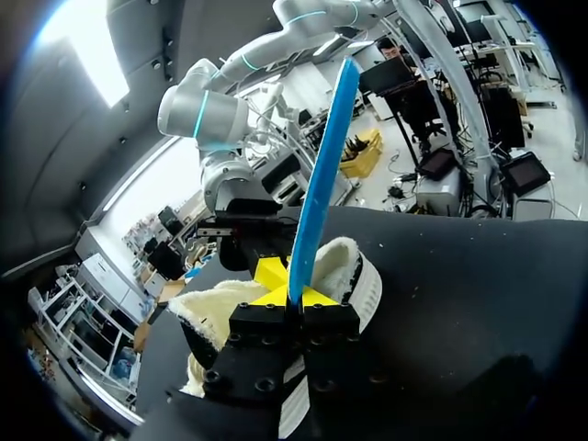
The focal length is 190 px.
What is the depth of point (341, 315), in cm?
7.6
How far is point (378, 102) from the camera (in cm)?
325.8
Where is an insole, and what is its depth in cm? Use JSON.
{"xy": [323, 175], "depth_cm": 8.0}
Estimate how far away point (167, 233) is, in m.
3.90
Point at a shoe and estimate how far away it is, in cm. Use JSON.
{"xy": [354, 276], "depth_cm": 14.8}
